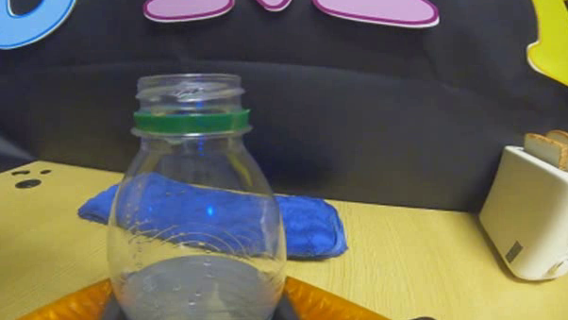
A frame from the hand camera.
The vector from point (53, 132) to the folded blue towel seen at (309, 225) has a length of 481 millimetres.
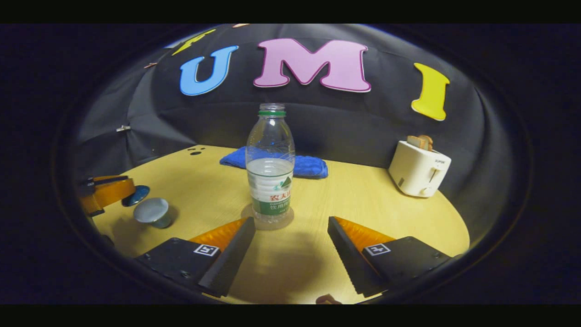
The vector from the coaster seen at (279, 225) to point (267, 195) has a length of 74 millimetres.
